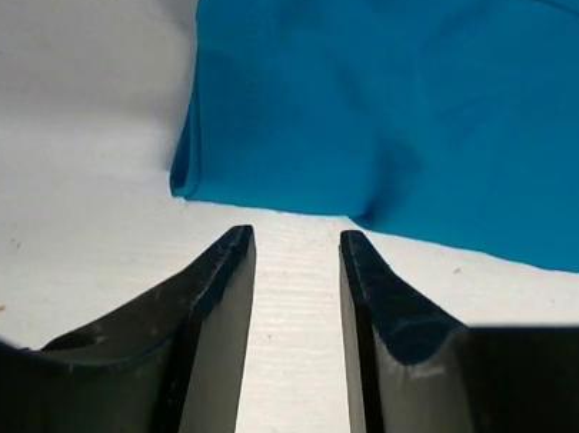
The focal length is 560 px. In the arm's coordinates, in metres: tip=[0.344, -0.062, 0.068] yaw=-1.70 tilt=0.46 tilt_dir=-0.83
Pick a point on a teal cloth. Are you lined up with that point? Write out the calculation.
Teal cloth: pixel (499, 43)
Going straight down, the gripper lands at: (258, 160)
Error right in the picture ≈ 0.086 m
Error up in the picture ≈ 0.031 m
Picture right, in the arm's axes = (cos(yaw), sin(yaw)) = (cos(-1.70), sin(-1.70)) = (-0.129, -0.992)
Picture up, in the arm's axes = (-sin(yaw), cos(yaw)) = (0.992, -0.129)
Move = error right · picture right + error up · picture up = 0.086 · (-0.129, -0.992) + 0.031 · (0.992, -0.129) = (0.020, -0.089) m
Target = tip + move = (0.344, -0.062) + (0.020, -0.089) = (0.364, -0.151) m
Distance to move = √(0.020² + (-0.089)²) = 0.091 m
Lined up (within 0.02 m)? 0.091 ≥ 0.02, so no
